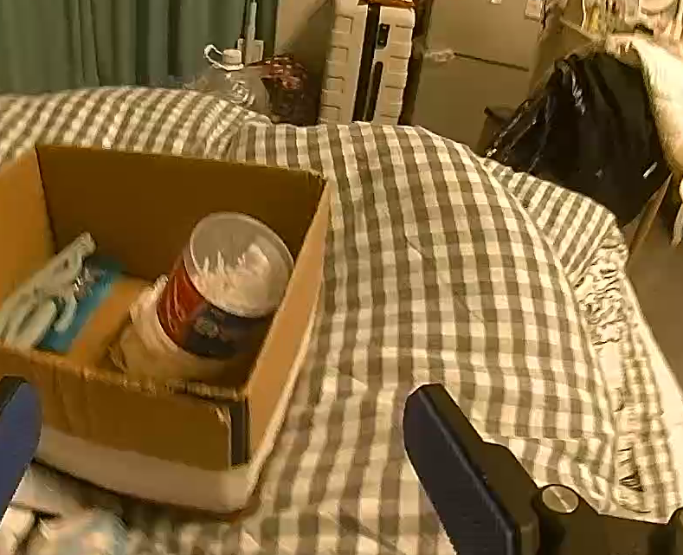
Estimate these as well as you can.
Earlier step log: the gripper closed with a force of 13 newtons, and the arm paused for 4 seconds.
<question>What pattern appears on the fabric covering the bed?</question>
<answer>The fabric has a checked pattern.</answer>
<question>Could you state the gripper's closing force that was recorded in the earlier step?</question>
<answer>The recorded closing force was 13 newtons.</answer>
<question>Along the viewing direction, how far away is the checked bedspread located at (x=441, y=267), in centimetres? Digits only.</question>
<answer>36.5</answer>
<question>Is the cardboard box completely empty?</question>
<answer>No, the cardboard box contains several items.</answer>
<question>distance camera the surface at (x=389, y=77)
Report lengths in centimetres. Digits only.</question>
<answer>168.8</answer>
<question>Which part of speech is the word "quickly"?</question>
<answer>The word "quickly" is an adverb.</answer>
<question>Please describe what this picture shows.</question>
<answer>The picture shows an open cardboard box holding a tub of thin white objects and other items on a bed with a checked cover, with a white suitcase, a green curtain and a black plastic bag in the background.</answer>
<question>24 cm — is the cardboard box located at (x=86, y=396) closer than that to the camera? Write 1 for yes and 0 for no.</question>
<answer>1</answer>
